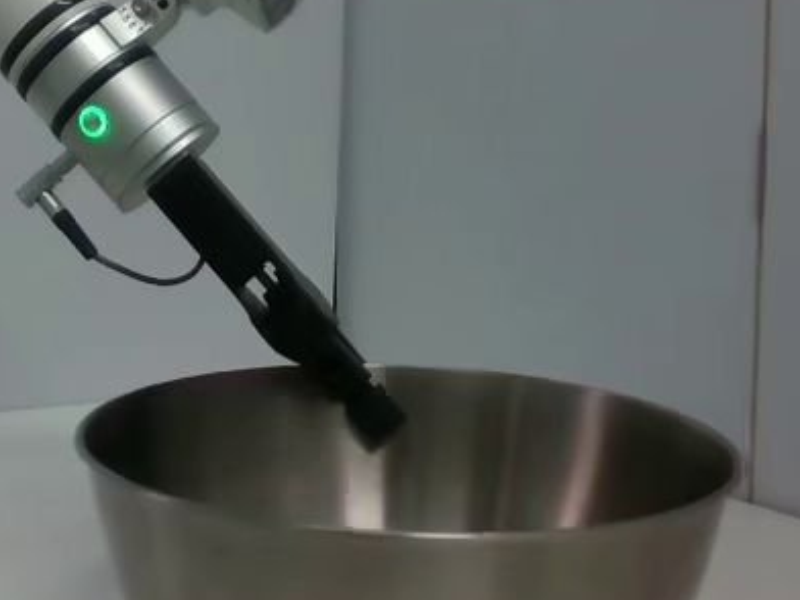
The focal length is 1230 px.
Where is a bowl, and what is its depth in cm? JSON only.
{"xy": [496, 568], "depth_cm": 32.4}
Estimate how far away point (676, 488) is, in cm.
43.2
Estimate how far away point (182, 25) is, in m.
0.923
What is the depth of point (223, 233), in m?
0.518
